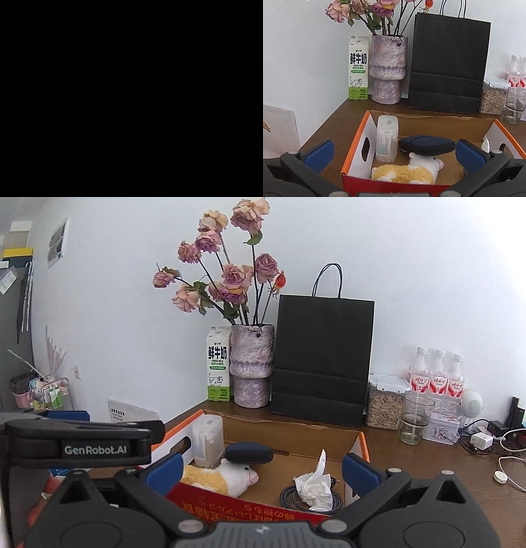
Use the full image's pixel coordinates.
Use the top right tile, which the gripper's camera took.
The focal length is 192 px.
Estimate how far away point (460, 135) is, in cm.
47.1
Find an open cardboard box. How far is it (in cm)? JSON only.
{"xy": [355, 142], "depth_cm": 33.2}
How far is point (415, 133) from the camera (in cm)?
47.5
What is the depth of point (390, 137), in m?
0.36
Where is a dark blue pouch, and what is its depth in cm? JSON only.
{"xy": [426, 145], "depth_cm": 33.1}
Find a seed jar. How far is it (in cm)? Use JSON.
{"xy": [492, 95], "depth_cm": 62.5}
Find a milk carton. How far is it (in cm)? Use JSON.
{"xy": [358, 68], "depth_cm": 67.6}
